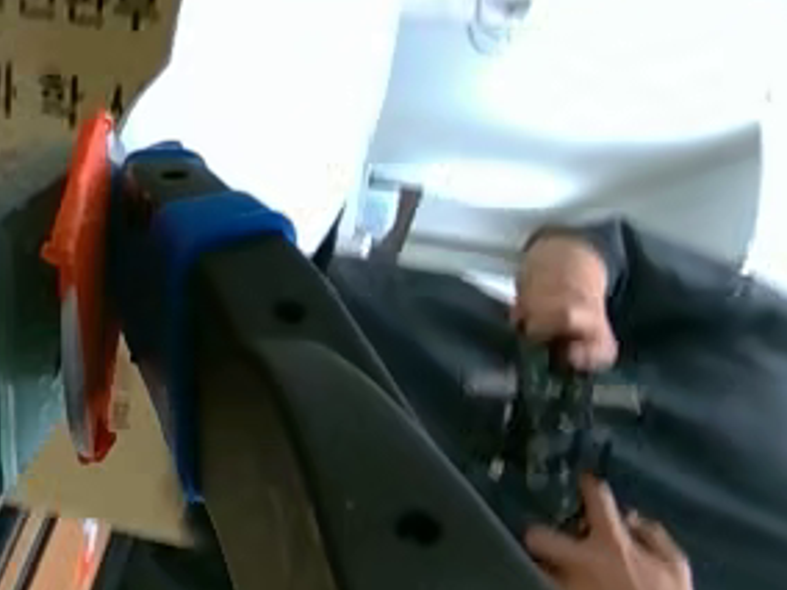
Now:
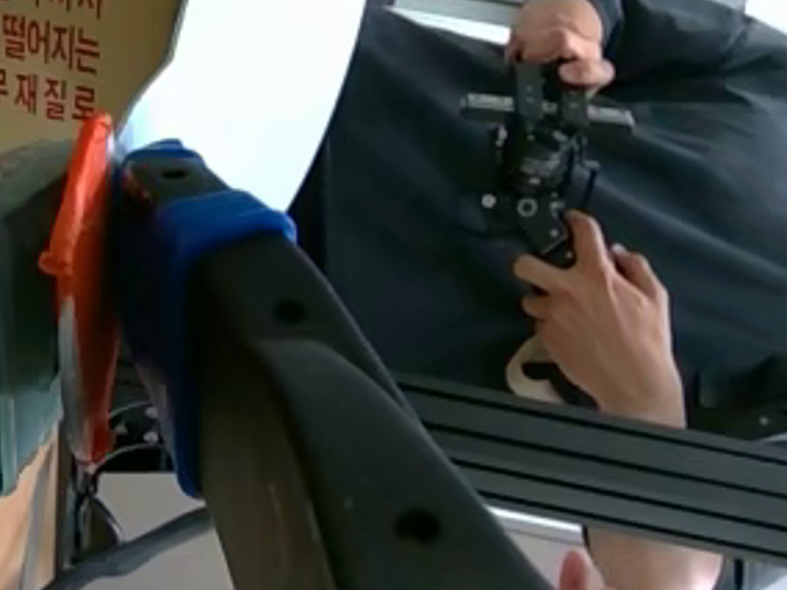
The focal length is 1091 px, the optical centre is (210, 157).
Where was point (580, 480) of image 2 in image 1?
out of view
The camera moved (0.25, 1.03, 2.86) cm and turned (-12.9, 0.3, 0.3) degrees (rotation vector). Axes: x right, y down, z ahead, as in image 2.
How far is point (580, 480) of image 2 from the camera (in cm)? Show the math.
Same point in image 1: out of view, so can't triangulate
Estimated depth ≈ 77.8 cm
